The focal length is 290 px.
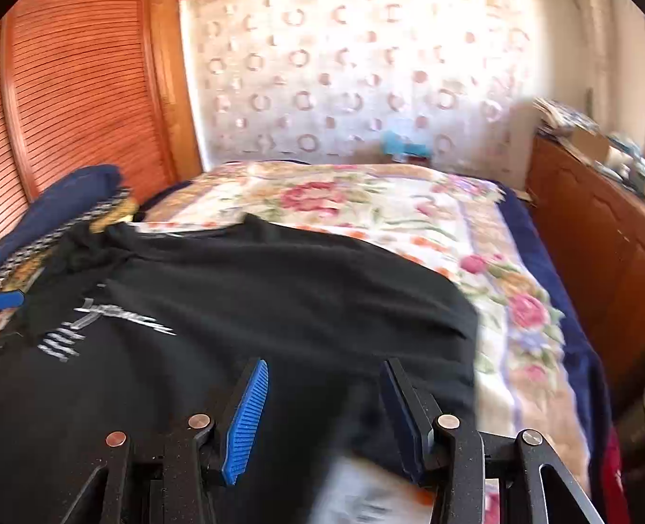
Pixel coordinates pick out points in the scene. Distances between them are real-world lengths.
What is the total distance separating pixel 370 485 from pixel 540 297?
0.661 metres

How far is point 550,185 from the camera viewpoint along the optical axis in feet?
4.132

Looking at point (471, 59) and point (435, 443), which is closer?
point (435, 443)

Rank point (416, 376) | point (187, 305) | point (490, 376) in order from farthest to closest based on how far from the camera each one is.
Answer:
point (490, 376) → point (187, 305) → point (416, 376)

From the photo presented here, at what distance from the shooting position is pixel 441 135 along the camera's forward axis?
1664 millimetres

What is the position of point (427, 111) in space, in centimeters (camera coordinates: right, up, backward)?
(64.4, 95.7, -161.6)

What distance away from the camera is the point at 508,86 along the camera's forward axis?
131.8 cm

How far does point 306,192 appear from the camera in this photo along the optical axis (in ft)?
3.516

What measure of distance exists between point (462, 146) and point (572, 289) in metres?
1.097

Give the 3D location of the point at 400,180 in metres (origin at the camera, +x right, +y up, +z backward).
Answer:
(0.308, 0.328, -1.123)

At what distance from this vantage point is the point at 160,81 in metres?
1.028

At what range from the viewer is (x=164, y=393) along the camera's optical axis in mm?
181

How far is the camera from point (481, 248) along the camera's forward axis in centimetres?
74.3

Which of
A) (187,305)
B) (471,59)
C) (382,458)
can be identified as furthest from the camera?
(471,59)

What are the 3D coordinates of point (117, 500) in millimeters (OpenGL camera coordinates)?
(-45, -49, -35)

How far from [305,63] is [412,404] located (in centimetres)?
204.4

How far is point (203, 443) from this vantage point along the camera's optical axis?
64mm

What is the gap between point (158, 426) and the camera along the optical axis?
160 millimetres

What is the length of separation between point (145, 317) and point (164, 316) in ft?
0.075

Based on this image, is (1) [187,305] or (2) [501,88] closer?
(1) [187,305]

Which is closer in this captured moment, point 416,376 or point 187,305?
point 416,376

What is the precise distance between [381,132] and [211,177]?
1.134 meters

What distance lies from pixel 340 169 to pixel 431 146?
843 mm
